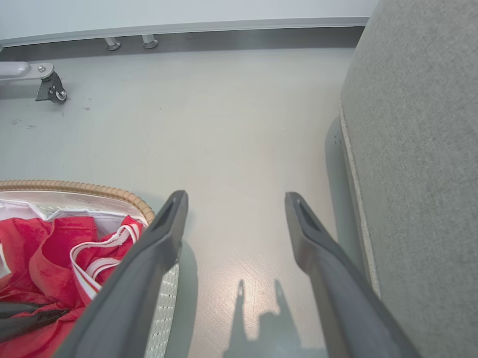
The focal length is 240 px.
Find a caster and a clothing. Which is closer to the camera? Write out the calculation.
Caster: at (51, 92), depth ≈ 51.4 cm
Clothing: at (61, 262), depth ≈ 26.4 cm
Depths: 26.4 < 51.4
Closer to the camera: clothing
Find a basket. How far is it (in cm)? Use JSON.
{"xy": [53, 194], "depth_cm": 29.0}
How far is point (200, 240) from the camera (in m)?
0.378
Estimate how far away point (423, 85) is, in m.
0.164
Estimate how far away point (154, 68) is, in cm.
58.4
